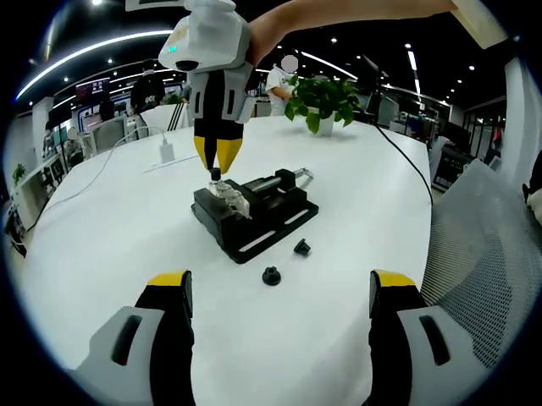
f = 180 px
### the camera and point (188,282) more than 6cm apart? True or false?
true

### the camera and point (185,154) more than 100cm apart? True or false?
false

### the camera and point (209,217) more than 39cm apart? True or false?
false

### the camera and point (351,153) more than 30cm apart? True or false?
true

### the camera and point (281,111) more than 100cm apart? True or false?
true

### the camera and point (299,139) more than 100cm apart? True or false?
false

